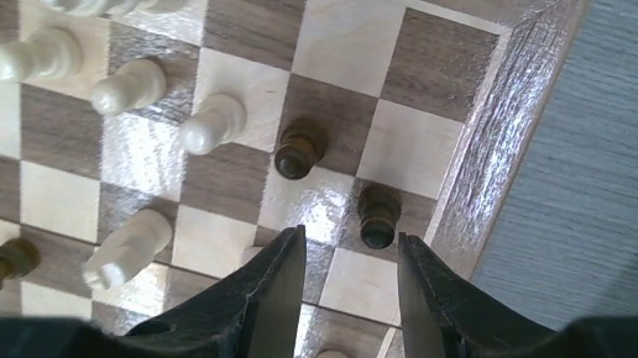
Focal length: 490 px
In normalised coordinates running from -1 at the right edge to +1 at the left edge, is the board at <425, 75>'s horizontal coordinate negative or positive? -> Negative
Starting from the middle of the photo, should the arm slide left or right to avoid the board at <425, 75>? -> Left
